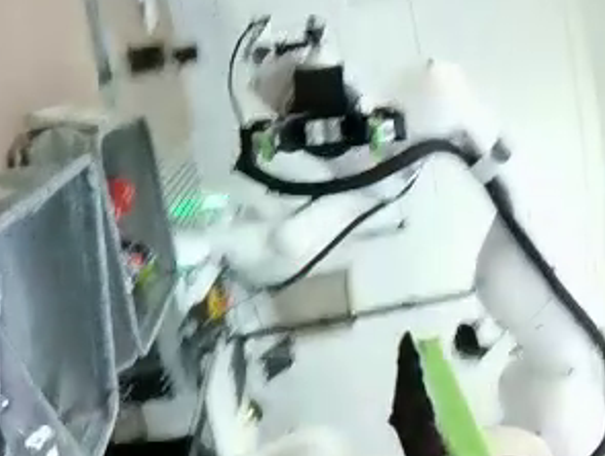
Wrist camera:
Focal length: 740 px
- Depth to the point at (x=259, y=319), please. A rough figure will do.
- 2.7 m
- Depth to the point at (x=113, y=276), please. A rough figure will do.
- 0.7 m
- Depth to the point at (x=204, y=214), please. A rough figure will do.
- 2.5 m
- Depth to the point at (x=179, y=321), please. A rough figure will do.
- 1.9 m
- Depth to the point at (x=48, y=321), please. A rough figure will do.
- 0.6 m
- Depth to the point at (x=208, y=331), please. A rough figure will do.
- 2.1 m
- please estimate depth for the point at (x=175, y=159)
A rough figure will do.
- 2.3 m
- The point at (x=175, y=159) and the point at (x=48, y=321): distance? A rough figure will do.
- 1.8 m
